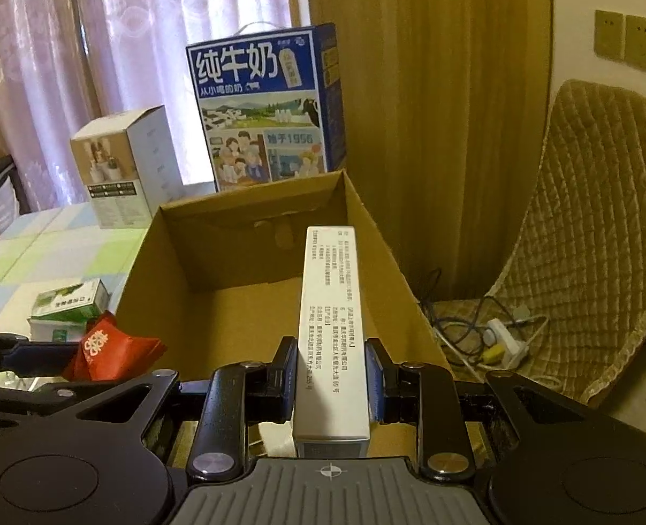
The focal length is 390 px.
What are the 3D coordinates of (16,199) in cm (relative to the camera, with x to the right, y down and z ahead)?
(-133.5, -26.2, 135.9)

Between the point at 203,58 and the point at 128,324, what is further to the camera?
the point at 203,58

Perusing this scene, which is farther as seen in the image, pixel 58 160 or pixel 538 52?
pixel 58 160

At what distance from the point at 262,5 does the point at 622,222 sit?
1.312 m

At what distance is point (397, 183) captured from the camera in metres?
0.798

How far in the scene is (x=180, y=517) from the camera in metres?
0.045

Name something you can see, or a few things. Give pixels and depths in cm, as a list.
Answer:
- long white ointment carton (332, 336): 13.1 cm

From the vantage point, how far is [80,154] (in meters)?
0.564

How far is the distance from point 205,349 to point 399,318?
21.9cm

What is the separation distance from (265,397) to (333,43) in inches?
22.90

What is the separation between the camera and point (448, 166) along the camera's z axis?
78.7cm

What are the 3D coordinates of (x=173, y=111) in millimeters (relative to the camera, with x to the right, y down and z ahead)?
(-588, -590, 1420)

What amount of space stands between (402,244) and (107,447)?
0.858 metres

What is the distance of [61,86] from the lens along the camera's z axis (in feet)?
4.048

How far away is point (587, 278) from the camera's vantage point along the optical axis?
0.579m

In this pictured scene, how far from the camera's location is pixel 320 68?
507 mm

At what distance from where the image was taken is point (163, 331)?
0.353 metres

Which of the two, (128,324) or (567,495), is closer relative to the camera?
(567,495)
